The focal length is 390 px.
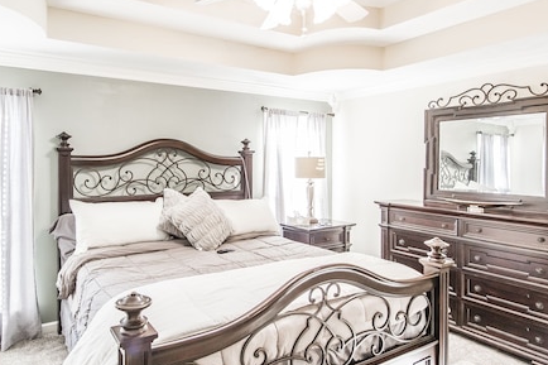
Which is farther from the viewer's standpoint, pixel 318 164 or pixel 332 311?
pixel 318 164

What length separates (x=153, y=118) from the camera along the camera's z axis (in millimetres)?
3678

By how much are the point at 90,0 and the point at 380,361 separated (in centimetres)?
291

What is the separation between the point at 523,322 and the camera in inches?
128

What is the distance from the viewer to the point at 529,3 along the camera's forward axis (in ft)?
9.71

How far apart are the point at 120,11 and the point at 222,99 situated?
158 cm

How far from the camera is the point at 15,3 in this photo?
2.07 meters

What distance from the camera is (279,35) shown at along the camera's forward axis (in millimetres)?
3439

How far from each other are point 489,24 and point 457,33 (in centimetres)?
24

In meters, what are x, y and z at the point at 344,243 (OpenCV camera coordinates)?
(0.74, 0.65, 4.40)

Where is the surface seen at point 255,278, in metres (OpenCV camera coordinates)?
(-0.11, 0.52, 2.13)

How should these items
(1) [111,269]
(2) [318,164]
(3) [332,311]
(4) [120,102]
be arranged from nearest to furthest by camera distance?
(3) [332,311], (1) [111,269], (4) [120,102], (2) [318,164]

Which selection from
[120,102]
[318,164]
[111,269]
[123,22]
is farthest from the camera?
[318,164]

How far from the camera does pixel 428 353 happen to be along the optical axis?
2.43m

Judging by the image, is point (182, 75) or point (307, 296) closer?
point (307, 296)

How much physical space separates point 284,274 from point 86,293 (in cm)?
116

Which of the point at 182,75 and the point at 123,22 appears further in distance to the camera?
the point at 182,75

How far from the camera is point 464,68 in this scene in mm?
3828

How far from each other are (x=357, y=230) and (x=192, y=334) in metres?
3.78

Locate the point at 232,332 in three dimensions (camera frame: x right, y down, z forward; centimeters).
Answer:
(-17, 59, 154)

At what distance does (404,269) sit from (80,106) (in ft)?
9.54

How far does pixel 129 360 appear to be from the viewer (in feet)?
4.18

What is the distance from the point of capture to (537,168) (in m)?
3.48
